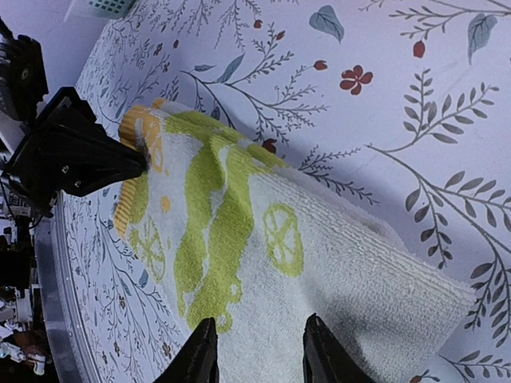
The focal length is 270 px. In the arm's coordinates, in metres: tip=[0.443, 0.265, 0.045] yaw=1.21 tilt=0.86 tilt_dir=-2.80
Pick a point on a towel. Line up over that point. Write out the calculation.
Towel: pixel (252, 249)
Where the gripper would land: (293, 313)
Gap right in the image ≈ -0.022 m
Gap up in the image ≈ 0.030 m
Image right, in the arm's axes = (cos(yaw), sin(yaw)) = (cos(1.21), sin(1.21)) = (0.353, 0.936)
Image up, in the arm's axes = (-sin(yaw), cos(yaw)) = (-0.936, 0.353)
Move = gap right * image right + gap up * image up = -0.022 * (0.353, 0.936) + 0.030 * (-0.936, 0.353) = (-0.036, -0.010) m
New position = tip + move = (0.443, 0.265) + (-0.036, -0.010) = (0.407, 0.255) m
Distance to move = sqrt((-0.036)^2 + (-0.010)^2) = 0.037 m
Lined up before the move (within 0.02 m)? 0.037 >= 0.02, so no
